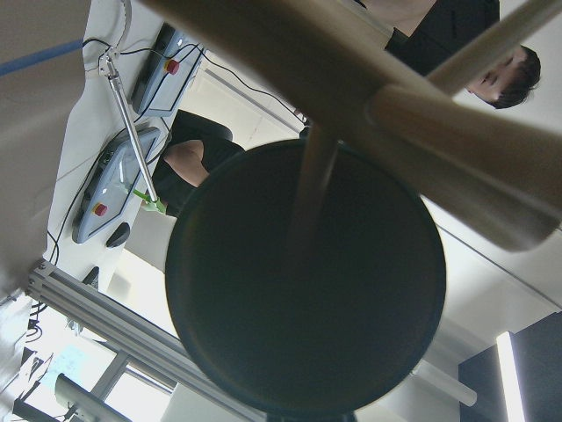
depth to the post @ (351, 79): 10.8 cm
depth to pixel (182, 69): 95.5 cm
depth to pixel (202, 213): 12.8 cm
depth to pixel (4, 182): 41.8 cm
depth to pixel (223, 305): 13.3 cm
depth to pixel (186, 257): 12.8 cm
